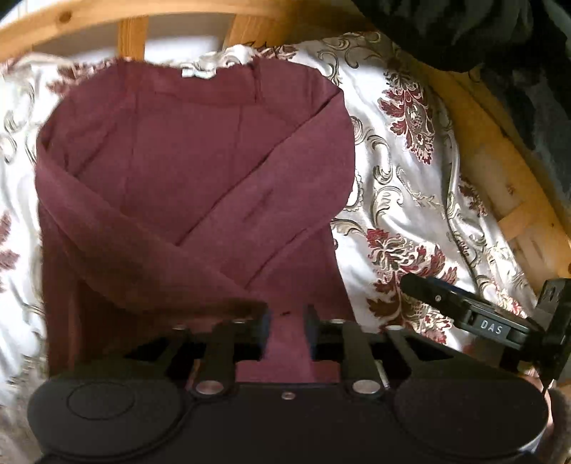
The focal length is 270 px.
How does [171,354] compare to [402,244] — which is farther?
[402,244]

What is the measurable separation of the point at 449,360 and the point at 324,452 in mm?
50

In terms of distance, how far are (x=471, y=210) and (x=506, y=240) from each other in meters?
0.12

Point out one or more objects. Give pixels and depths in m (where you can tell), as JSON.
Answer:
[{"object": "dark garment", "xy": [464, 31]}, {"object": "wooden bed rail", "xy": [213, 6]}, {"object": "floral bedspread", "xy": [410, 171], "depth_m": 0.381}]

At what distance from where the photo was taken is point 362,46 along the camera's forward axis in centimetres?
34.5

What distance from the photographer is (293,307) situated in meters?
0.27

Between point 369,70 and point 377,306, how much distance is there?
365 millimetres

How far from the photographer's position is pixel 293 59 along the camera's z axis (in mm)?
352

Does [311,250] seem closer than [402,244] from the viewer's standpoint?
Yes

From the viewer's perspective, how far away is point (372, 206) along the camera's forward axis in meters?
0.36

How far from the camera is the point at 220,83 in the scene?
32.4 cm

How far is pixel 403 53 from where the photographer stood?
1.179 ft

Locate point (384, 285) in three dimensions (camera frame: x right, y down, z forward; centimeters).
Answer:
(12.3, 5.1, 32.6)

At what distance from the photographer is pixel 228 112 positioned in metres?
0.30

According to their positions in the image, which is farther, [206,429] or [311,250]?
[311,250]

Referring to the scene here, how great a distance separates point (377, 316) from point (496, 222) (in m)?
0.35

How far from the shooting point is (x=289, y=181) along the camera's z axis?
1.006ft

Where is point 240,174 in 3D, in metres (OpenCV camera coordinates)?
(-0.054, -0.080, 0.289)
